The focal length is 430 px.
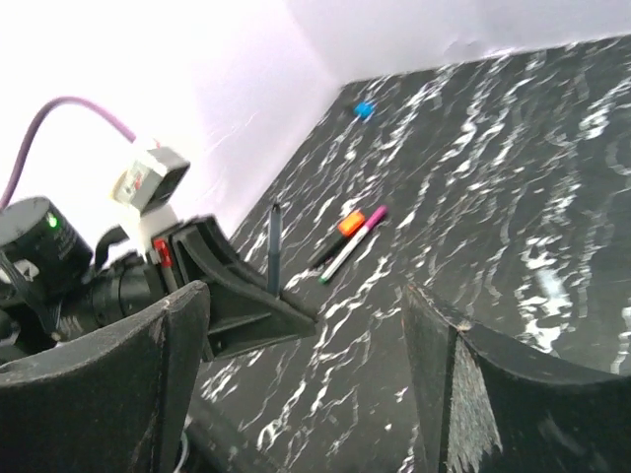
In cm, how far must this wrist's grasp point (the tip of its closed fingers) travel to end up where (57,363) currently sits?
8.3

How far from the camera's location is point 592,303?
0.381 metres

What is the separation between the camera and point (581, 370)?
69 mm

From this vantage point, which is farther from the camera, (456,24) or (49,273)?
(456,24)

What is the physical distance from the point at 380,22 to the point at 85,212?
63.1cm

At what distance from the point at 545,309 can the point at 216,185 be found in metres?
0.638

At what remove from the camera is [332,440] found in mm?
445

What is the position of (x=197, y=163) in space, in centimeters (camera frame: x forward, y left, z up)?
(82.3, 22.4, 14.0)

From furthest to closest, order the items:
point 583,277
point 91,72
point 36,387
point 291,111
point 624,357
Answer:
1. point 291,111
2. point 91,72
3. point 583,277
4. point 624,357
5. point 36,387

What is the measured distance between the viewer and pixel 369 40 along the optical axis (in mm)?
860

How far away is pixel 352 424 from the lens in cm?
44.5

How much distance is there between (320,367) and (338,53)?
701 mm

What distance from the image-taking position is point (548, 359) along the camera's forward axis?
7.8cm

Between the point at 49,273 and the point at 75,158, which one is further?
the point at 75,158

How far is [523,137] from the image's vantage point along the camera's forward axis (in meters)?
0.560

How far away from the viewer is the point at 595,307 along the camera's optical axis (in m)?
0.376

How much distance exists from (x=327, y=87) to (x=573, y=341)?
2.618 ft

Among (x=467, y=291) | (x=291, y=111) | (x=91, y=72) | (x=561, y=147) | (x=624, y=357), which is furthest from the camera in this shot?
(x=291, y=111)

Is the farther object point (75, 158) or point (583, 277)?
point (75, 158)

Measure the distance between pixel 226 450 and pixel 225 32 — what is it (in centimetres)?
72.6

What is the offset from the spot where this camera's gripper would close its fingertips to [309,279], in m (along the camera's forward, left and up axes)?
(0.482, 0.005, -0.044)

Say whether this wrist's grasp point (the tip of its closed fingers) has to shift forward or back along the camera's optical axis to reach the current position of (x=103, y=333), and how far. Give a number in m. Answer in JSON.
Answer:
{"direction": "back", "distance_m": 0.051}

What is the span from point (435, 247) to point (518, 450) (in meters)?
0.481

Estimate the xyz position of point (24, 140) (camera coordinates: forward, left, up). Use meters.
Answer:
(0.591, 0.399, 0.132)

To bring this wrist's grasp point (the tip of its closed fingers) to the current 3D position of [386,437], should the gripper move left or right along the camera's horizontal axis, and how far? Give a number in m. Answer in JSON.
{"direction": "right", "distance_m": 0.074}

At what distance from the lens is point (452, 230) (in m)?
0.532

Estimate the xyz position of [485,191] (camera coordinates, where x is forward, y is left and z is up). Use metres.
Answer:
(0.539, -0.217, 0.057)
